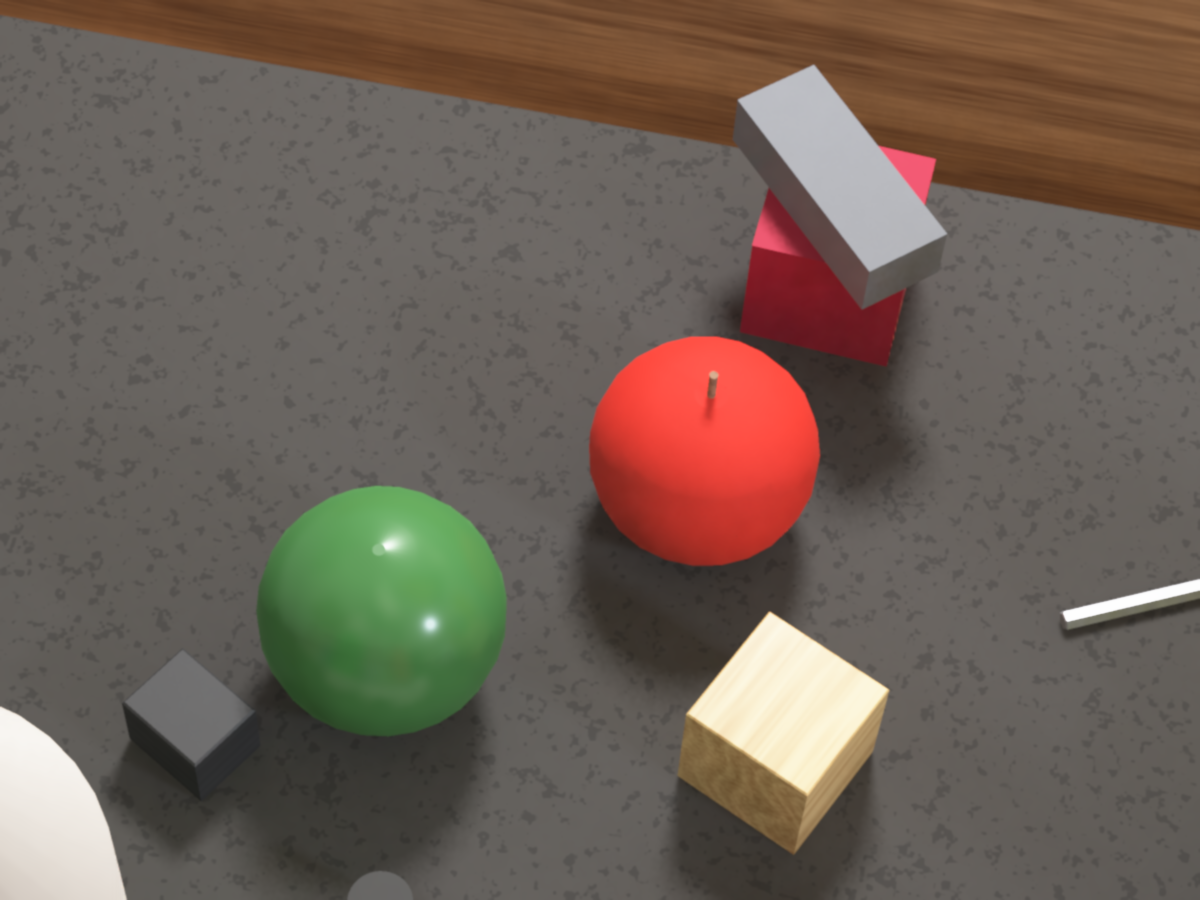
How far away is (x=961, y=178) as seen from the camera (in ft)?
3.914

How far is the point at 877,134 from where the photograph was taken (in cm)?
118.0

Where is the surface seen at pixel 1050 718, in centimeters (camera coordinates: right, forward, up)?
(12.8, 84.5, -7.6)

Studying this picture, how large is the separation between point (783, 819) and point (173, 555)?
0.638 feet

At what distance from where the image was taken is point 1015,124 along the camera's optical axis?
1.158 m

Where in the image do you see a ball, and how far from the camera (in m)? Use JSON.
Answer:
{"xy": [381, 611], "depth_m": 0.782}

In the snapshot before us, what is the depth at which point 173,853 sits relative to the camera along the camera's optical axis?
814 millimetres

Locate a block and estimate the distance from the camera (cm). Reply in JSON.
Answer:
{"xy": [838, 186], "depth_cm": 85.9}

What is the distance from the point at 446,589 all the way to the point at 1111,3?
1.400ft

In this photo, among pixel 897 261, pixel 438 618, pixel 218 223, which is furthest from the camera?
pixel 218 223

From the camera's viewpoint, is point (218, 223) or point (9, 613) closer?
point (9, 613)

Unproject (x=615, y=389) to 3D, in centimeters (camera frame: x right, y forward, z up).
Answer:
(0.4, 84.0, 1.7)

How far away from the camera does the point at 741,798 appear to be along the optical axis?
815 mm

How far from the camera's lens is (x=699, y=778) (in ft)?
2.700

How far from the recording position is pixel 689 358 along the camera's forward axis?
83.4cm

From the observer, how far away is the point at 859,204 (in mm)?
856

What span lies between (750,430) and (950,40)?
13.70 inches

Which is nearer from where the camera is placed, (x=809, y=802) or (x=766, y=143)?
(x=809, y=802)

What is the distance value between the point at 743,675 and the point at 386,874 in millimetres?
109
